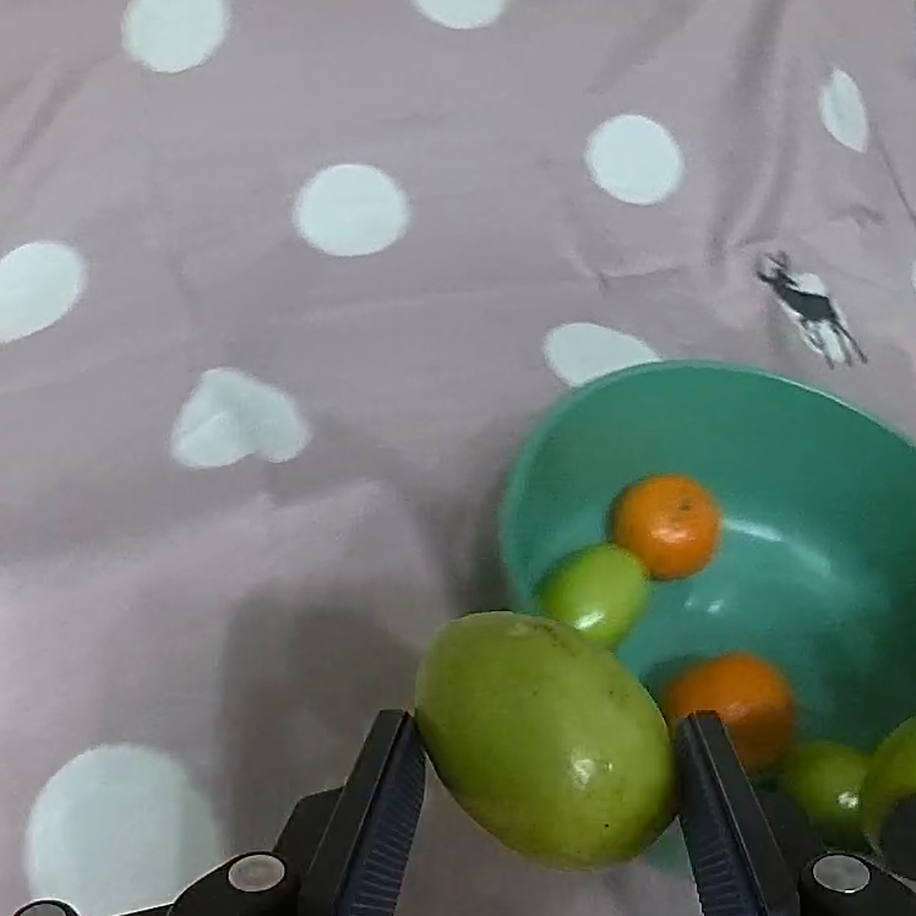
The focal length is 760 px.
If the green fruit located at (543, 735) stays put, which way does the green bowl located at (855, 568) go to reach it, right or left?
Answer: Left.
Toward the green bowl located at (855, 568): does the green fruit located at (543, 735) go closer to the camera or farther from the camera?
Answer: Farther.
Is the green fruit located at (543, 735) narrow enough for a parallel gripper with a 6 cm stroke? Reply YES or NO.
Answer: YES.
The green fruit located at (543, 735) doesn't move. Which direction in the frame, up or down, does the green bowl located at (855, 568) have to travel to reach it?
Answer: Down.
